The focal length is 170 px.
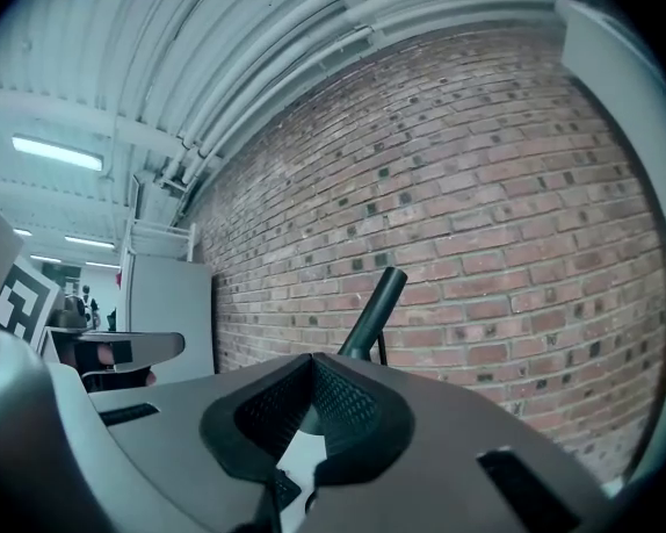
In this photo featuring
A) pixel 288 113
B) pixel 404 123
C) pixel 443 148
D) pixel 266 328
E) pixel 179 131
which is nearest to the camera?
pixel 443 148

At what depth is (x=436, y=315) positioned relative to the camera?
43.1cm

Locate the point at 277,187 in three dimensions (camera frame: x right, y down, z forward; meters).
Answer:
(-0.282, -0.413, 0.838)

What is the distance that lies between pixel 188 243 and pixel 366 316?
172.6 centimetres

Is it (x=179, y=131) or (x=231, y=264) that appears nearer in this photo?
(x=231, y=264)

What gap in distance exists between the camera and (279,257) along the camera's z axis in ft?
2.499

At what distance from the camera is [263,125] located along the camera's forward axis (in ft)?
3.522

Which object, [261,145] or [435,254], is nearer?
[435,254]

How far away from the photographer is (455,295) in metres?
0.414

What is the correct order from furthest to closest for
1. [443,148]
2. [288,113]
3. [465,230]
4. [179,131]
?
[179,131] > [288,113] > [443,148] > [465,230]

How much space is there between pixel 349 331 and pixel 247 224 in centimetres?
81.6

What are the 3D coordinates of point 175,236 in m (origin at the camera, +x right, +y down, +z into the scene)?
(-1.380, -0.268, 1.195)

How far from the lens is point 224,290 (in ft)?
3.275

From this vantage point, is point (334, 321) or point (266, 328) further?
point (266, 328)

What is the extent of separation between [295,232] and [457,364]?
0.721m

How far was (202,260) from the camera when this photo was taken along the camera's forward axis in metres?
1.276

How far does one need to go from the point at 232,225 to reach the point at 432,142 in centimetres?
116.3

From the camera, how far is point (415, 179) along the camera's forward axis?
1.630 ft

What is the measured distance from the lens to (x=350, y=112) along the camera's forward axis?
2.154 ft

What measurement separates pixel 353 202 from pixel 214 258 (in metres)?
1.117

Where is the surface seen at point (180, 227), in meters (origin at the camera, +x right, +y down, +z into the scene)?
(-2.241, -0.588, 2.019)

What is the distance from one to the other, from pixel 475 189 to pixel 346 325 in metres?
0.563

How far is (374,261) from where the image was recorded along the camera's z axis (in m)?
0.541
